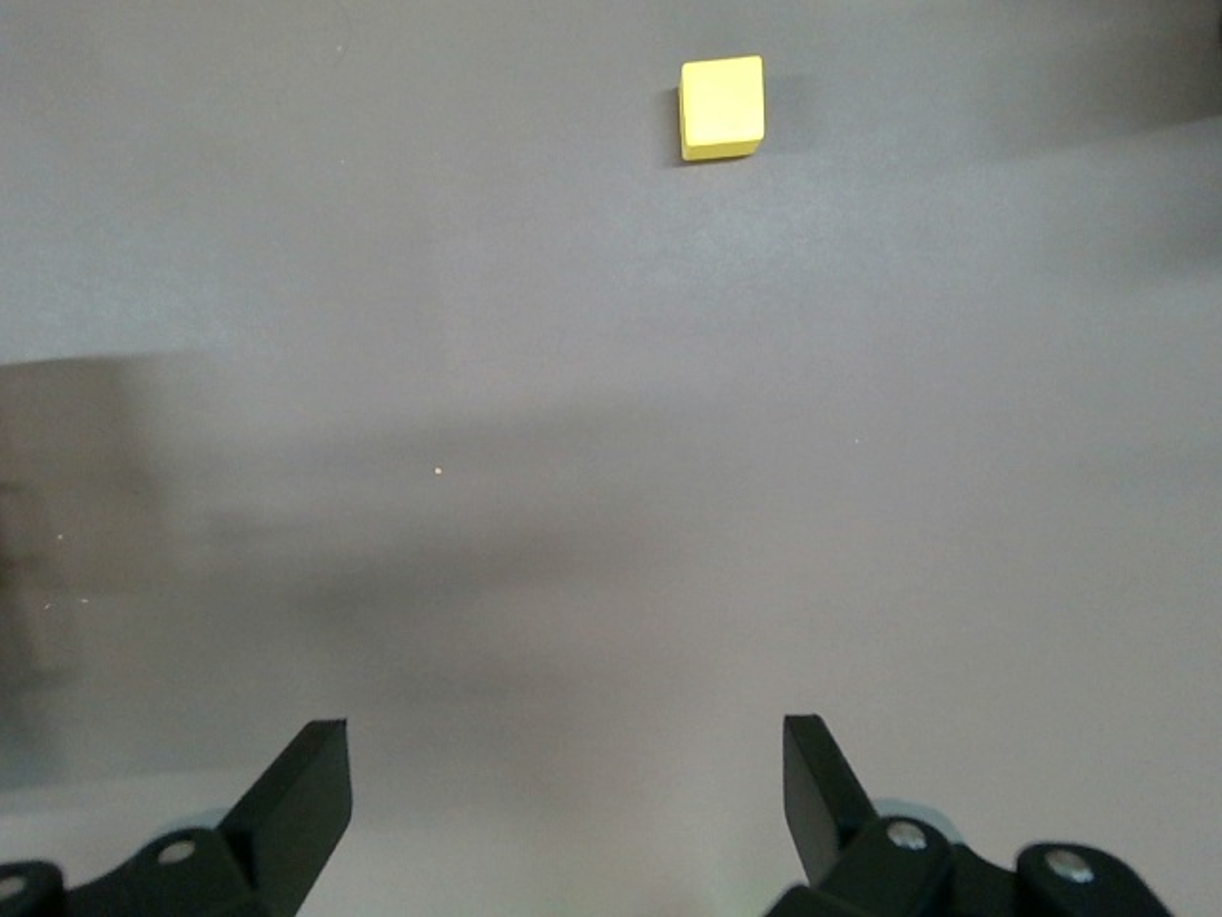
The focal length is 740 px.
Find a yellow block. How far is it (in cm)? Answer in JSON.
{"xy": [718, 90], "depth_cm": 45.7}
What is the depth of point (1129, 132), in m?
0.49
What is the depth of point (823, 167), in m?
0.50
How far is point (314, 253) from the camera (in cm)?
53.0
